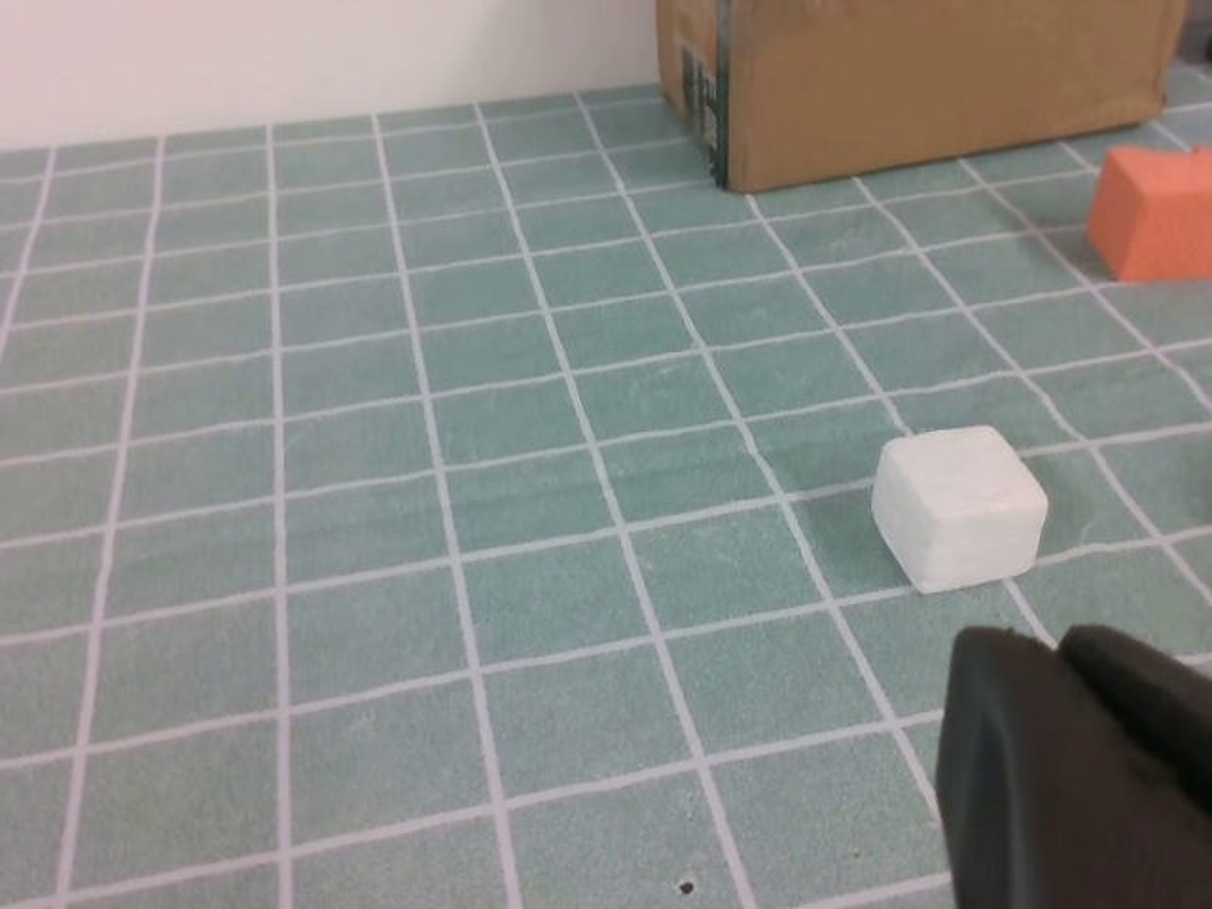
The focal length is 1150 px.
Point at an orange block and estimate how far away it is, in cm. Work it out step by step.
Position in the image: (1154, 213)
Opposite edges: (1149, 150), (1149, 281)
Apparent size = 281 − 150 = 131 px
Actual size ≈ 4.7 cm
Depth = focal length × actual size ÷ apparent size = 1150 × 4.7 ÷ 131 = 41.3 cm
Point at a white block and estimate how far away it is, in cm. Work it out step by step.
Position in the image: (961, 504)
Opposite edges: (876, 524), (1043, 490)
Apparent size = √((1043 − 876)² + (524 − 490)²) = 170 px
Actual size ≈ 4.6 cm
Depth = focal length × actual size ÷ apparent size = 1150 × 4.6 ÷ 170 = 31.1 cm
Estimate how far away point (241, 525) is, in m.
0.356
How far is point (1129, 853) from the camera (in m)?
0.069
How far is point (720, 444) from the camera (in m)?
0.374
